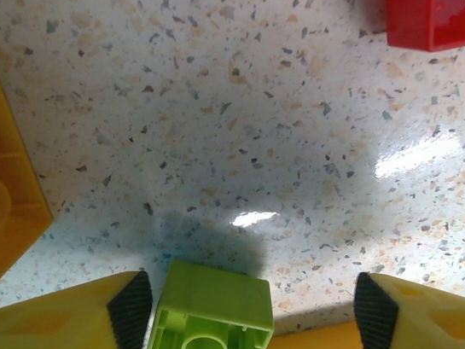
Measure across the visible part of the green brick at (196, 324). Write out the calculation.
Real span ≈ 3.0 cm
Endpoints: (154, 314), (269, 341)
Apparent span = sqrt((269 - 154)^2 + (341 - 314)^2) = 118 px
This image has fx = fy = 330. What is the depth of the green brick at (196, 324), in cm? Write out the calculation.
Distance = focal length * real span / apparent span = 330 * 3.0 / 118 = 8.4 cm
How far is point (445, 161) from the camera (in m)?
0.096
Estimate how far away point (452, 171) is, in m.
0.097
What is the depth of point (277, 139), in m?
0.092
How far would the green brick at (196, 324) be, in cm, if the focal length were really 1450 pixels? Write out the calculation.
Distance = focal length * real span / apparent span = 1450 * 3.0 / 118 = 36.9 cm
